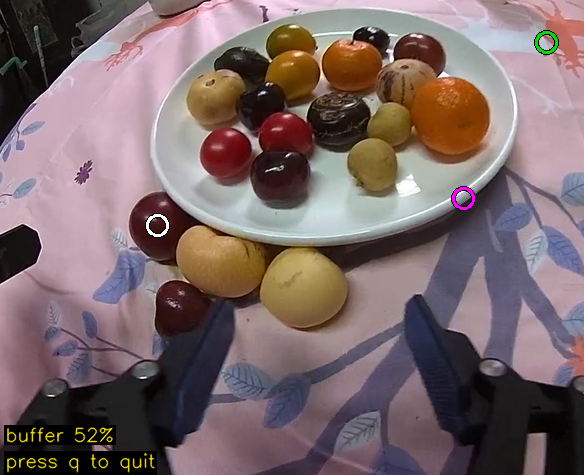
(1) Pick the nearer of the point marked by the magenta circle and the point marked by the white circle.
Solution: the point marked by the magenta circle
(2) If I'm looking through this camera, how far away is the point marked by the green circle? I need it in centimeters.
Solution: around 23.1cm
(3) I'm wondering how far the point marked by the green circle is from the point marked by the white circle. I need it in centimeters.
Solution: around 38.8cm
